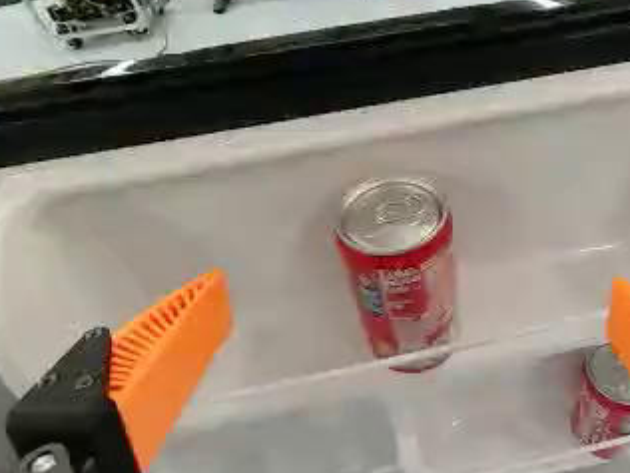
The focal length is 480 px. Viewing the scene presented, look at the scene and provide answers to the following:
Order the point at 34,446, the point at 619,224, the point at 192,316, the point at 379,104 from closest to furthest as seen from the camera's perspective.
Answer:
the point at 34,446 < the point at 192,316 < the point at 379,104 < the point at 619,224

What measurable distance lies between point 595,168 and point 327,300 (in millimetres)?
172

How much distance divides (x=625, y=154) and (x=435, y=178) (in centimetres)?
10.6

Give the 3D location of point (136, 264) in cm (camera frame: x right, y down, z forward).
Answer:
(-8.9, 1.3, 27.6)

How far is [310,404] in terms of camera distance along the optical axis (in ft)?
0.891

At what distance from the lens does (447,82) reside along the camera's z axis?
0.653 feet

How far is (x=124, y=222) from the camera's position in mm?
257

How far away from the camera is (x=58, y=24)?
2625 millimetres

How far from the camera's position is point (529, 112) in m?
0.196

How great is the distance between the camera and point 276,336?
295 mm

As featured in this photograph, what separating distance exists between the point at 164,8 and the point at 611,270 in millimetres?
3063

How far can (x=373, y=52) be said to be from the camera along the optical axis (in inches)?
7.62

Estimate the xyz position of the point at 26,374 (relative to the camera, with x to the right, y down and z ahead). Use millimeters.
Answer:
(-129, 62, 263)

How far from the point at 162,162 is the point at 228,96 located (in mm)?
43

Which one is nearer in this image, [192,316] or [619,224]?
[192,316]

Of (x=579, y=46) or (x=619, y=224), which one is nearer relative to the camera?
(x=579, y=46)

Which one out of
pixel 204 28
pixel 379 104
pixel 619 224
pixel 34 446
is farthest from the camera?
pixel 204 28

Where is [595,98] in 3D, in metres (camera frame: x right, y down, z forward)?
(0.125, -0.061, 0.190)

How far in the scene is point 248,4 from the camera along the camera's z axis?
2713mm

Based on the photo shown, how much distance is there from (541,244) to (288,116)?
0.548 feet

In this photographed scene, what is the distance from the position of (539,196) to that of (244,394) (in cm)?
19.0

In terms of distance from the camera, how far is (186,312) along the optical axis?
164 mm

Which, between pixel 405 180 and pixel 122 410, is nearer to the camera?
pixel 122 410
